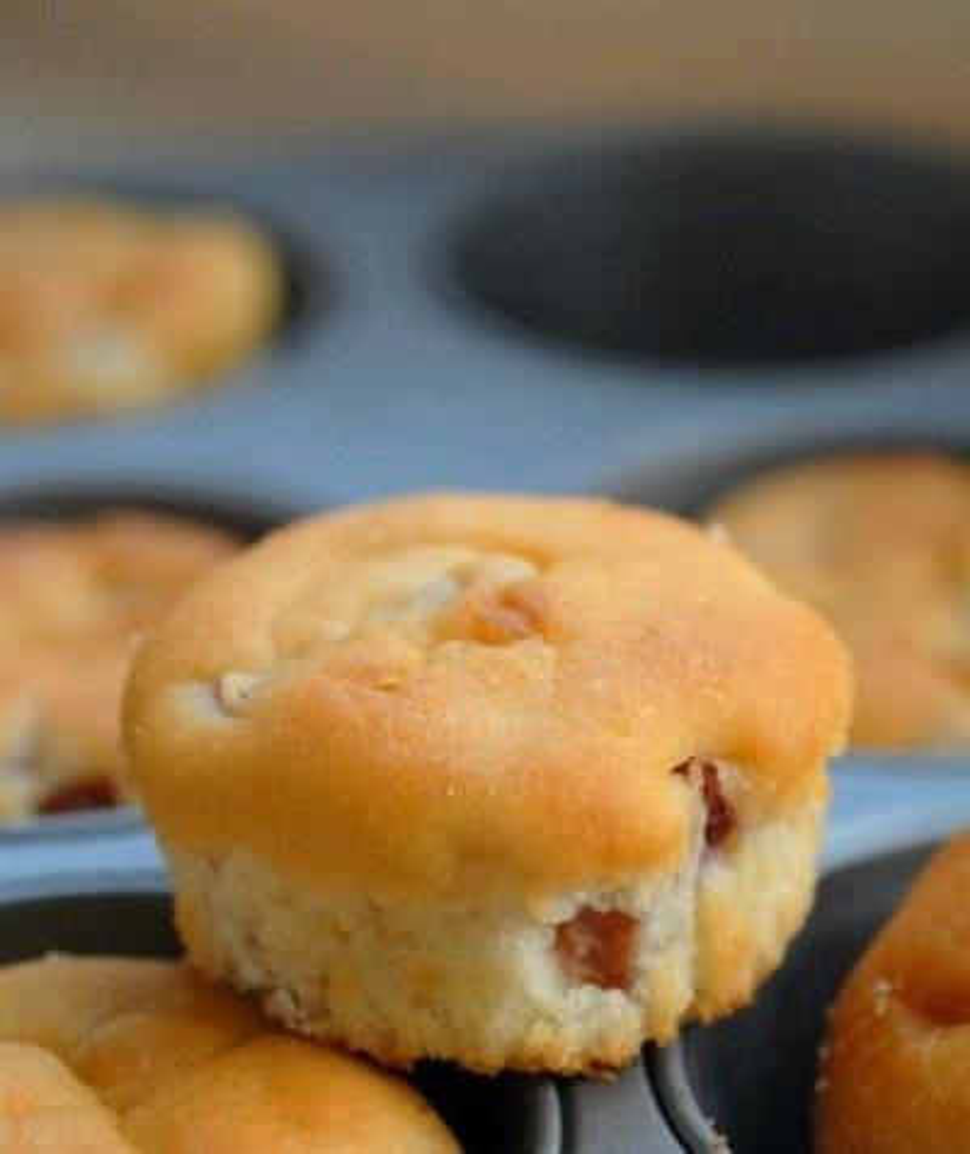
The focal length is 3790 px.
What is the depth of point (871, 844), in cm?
45.1
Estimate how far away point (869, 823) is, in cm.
45.4
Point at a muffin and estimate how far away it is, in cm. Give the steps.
Pixel: (488, 777)
Opposite edges: (134, 772), (823, 781)
Apparent size = √((823 - 134)² + (781 - 772)²) = 689 px
Actual size ≈ 6.9 cm
Distance = focal length × actual size / apparent size = 3790 × 6.9 / 689 = 38.0 cm
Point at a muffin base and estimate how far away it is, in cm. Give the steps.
Pixel: (500, 956)
Opposite edges: (200, 966), (786, 941)
Apparent size = √((786 - 200)² + (966 - 941)²) = 587 px
Actual size ≈ 5.9 cm
Distance = focal length × actual size / apparent size = 3790 × 5.9 / 587 = 38.1 cm
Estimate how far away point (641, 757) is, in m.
0.372
